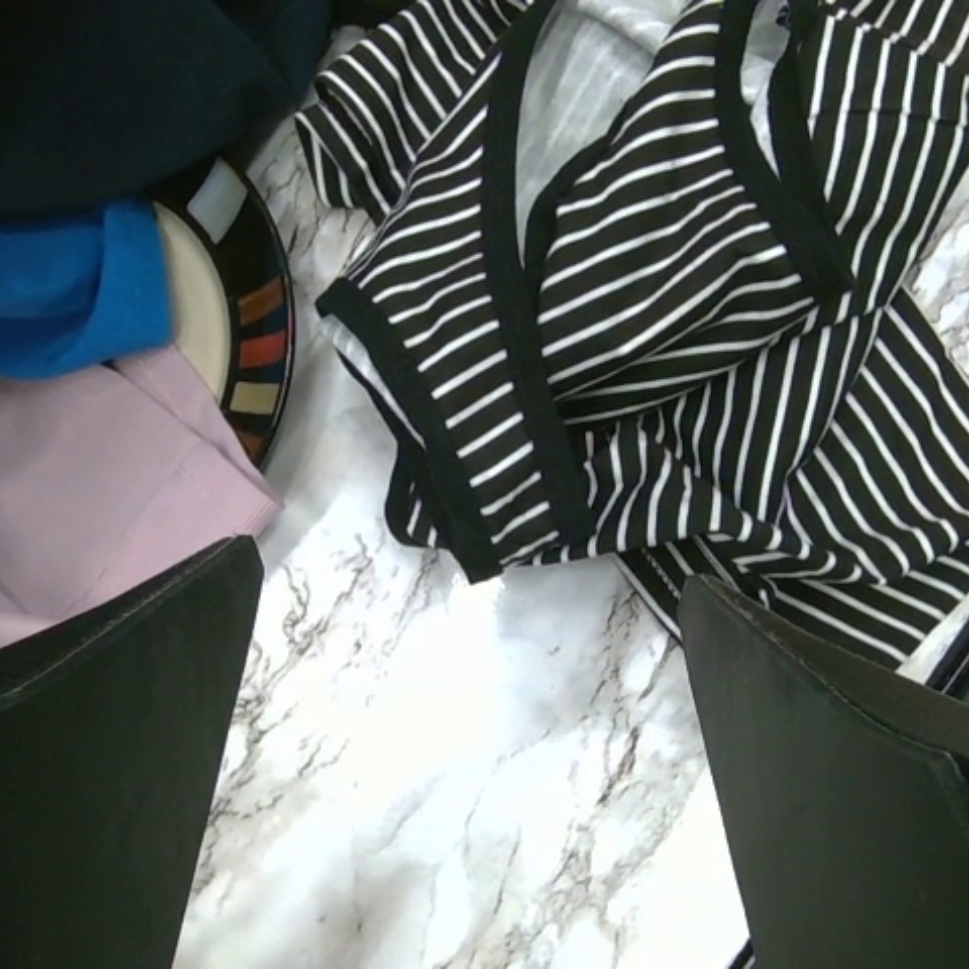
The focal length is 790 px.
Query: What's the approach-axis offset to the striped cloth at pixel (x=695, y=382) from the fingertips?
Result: 0.116 meters in the pointing direction.
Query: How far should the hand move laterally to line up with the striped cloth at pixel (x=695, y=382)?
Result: 0.074 meters right, roughly.
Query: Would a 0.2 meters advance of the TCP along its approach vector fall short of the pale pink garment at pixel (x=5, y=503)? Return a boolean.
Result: false
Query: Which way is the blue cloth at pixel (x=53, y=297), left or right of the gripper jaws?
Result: Going by the photo, left.
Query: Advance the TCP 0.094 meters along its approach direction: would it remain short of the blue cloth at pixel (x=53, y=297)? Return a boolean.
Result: true
